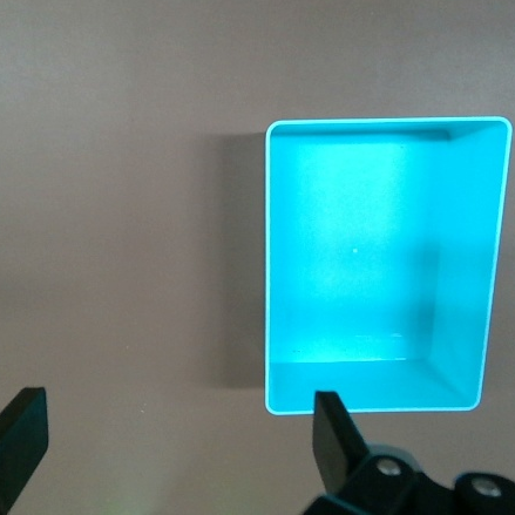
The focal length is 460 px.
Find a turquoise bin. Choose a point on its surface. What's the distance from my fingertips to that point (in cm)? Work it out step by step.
Where the fingertips would meet: at (185, 400), depth ≈ 16.4 cm
Turquoise bin: at (385, 207), depth ≈ 55.8 cm
Forward = object depth − fingertip depth = 55.8 − 16.4 = 39.4 cm
Right of the fingertips ≈ 22.0 cm
Down from the fingertips ≈ -9.4 cm
Total distance = √(forward² + right² + down²) = √(39.4² + 22.0² + (-9.4)²) = 46.1 cm
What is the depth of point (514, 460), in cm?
63.0
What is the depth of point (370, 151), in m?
0.545
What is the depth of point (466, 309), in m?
0.513
